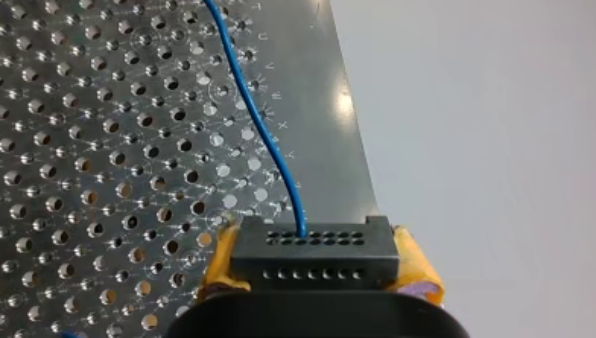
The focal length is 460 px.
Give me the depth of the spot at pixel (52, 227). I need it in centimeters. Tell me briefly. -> Relative to the camera, the spot at pixel (52, 227) sits at a depth of 27.2 cm.
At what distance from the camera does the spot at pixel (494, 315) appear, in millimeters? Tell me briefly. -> The distance between the lens and the spot at pixel (494, 315) is 302 mm.
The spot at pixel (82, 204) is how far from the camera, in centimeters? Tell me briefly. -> The camera sees the spot at pixel (82, 204) at a depth of 27.6 cm.
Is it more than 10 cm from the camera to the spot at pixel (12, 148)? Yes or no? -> yes
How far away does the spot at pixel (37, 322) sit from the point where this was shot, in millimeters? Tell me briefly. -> From the lens, the spot at pixel (37, 322) is about 264 mm away.
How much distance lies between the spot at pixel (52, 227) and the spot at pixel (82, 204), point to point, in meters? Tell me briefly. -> The spot at pixel (52, 227) and the spot at pixel (82, 204) are 0.021 m apart.
